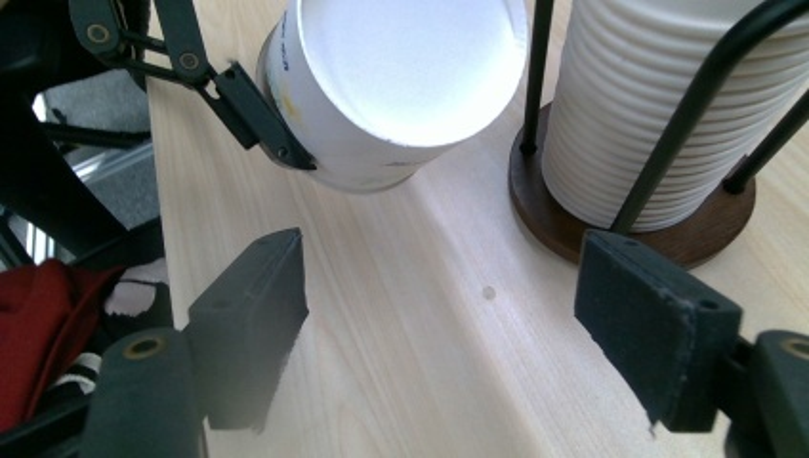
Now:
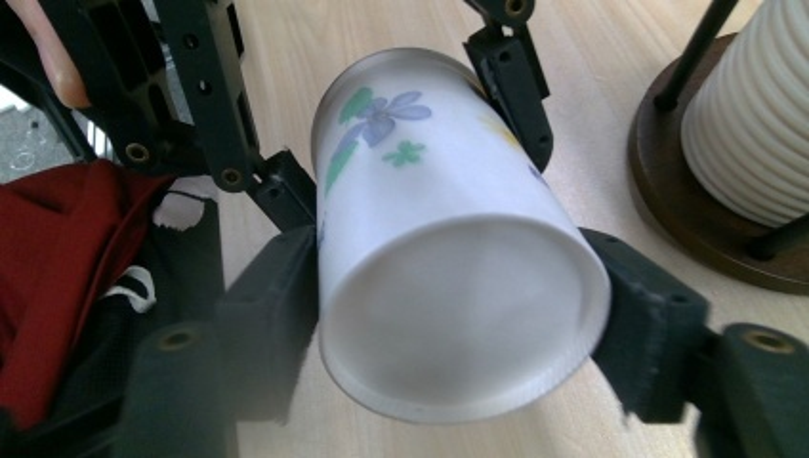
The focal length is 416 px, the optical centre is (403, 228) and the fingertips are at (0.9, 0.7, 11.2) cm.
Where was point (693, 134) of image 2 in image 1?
[549, 167]
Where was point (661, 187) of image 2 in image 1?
[534, 213]
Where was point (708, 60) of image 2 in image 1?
[543, 113]
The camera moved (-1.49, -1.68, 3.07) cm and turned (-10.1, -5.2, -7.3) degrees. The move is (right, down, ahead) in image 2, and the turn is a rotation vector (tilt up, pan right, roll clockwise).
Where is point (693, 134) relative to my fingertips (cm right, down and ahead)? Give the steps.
Match in image 1: (549, 167)
Lens distortion: small
With the camera's turn undone = (549, 167) rotated by (10.1, 5.2, 7.3) degrees = (612, 109)
Shift in x = 612 - 693 = -81 px
Pixels from centre = 612 - 403 = 209 px
Depth = (focal length * move right - pixels from centre * move ahead) / shift = (416 * (-1.49) - 209 * 3.07) / (-81) = (-619.84 - 641.63) / (-81) = -1261.47 / (-81) = 15.6 cm
Right of the camera = (x - centre x) * depth / focal length = (693 - 403) * 15.6 / 416 = 10.9 cm
Down from the camera = (y - centre y) * depth / focal length = (134 - 228) * 15.6 / 416 = -3.5 cm
From the fingertips = (right, down, depth) - fingertips = (10.9, -3.5, 15.6) - (0.9, 0.7, 11.2) = (10.0, -4.2, 4.4) cm
Between the fingers? no
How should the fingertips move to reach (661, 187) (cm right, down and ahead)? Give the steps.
Match in image 1: (534, 213)
Lens distortion: small
With the camera's turn undone = (534, 213) rotated by (10.1, 5.2, 7.3) degrees = (586, 157)
Shift in x = 586 - 661 = -75 px
Pixels from centre = 586 - 403 = 183 px
Depth = (focal length * move right - pixels from centre * move ahead) / shift = (416 * (-1.49) - 183 * 3.07) / (-75) = (-619.84 - 561.81) / (-75) = -1181.65 / (-75) = 15.8 cm
Right of the camera = (x - centre x) * depth / focal length = (661 - 403) * 15.8 / 416 = 9.8 cm
Down from the camera = (y - centre y) * depth / focal length = (187 - 228) * 15.8 / 416 = -1.6 cm
From the fingertips = (right, down, depth) - fingertips = (9.8, -1.6, 15.8) - (0.9, 0.7, 11.2) = (8.9, -2.3, 4.6) cm
Between the fingers? no
